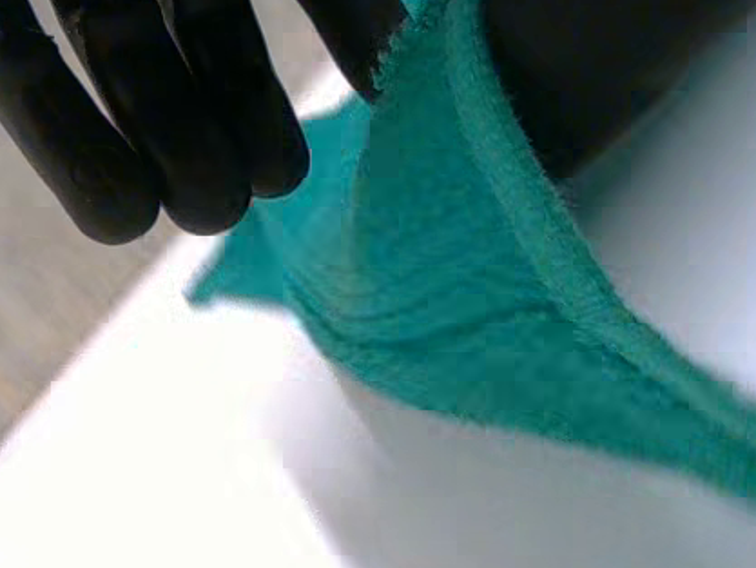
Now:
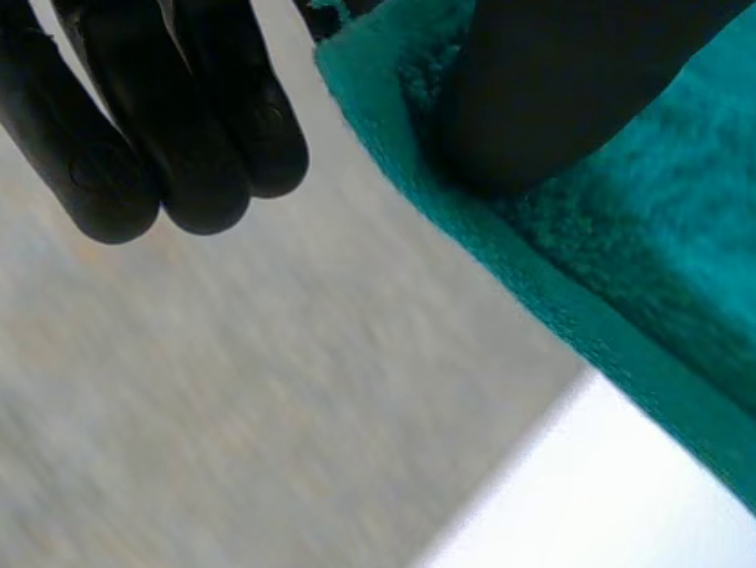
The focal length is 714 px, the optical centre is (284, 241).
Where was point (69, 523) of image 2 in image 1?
out of view
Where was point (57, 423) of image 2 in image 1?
out of view
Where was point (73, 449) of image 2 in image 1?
out of view
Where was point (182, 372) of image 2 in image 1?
out of view
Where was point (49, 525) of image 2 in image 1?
out of view
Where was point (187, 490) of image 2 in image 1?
out of view
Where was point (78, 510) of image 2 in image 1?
out of view
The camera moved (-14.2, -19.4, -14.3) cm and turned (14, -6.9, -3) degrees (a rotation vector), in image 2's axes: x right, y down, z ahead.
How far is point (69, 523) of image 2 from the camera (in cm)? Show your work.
Same point in image 1: out of view, so can't triangulate
Depth ~ 63.9 cm
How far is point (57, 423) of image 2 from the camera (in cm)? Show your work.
Same point in image 1: out of view, so can't triangulate
Depth ~ 63.9 cm
